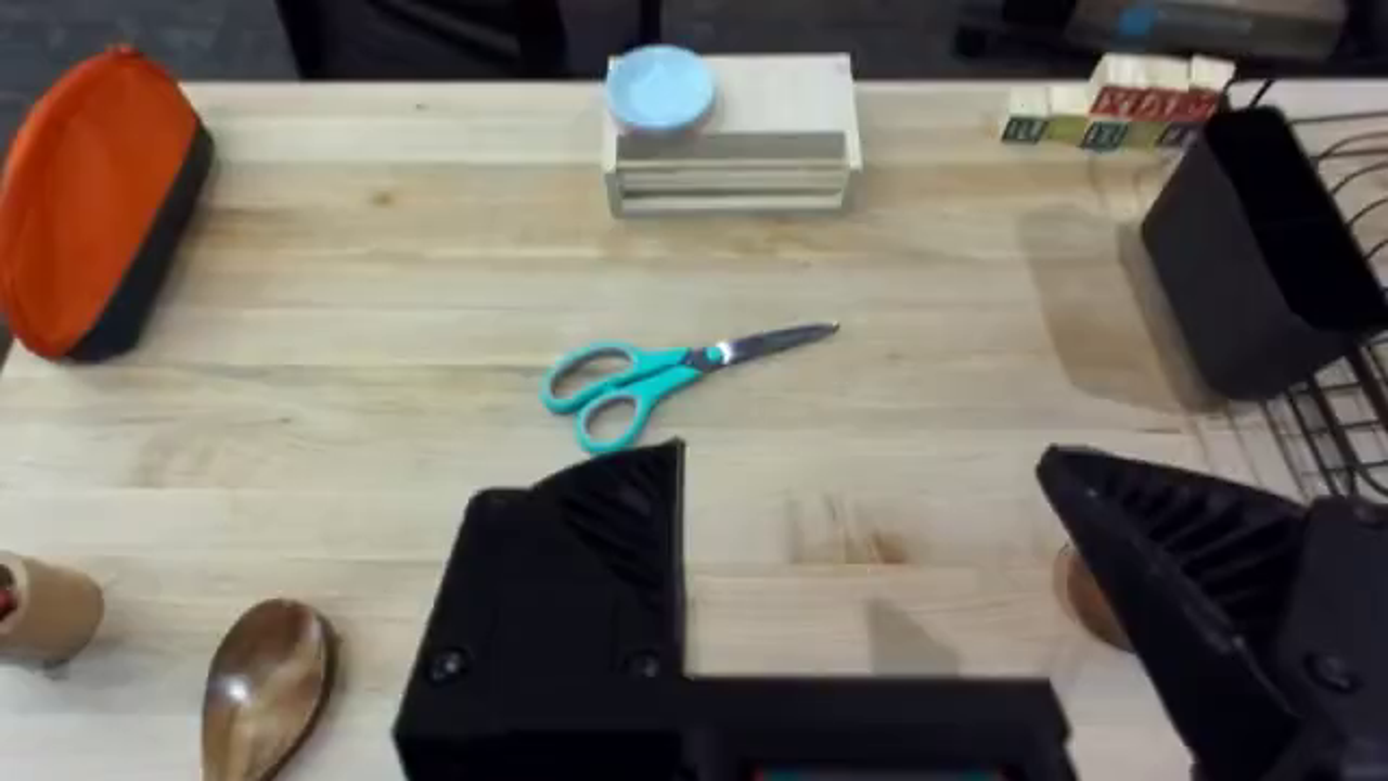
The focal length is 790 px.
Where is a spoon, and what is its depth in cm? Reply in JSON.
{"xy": [267, 693], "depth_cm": 44.6}
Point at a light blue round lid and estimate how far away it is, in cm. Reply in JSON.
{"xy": [662, 87], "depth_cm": 57.0}
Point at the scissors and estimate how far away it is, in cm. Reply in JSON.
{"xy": [658, 372], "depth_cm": 53.7}
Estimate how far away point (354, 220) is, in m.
0.610
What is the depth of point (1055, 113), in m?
0.601
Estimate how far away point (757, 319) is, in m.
0.564
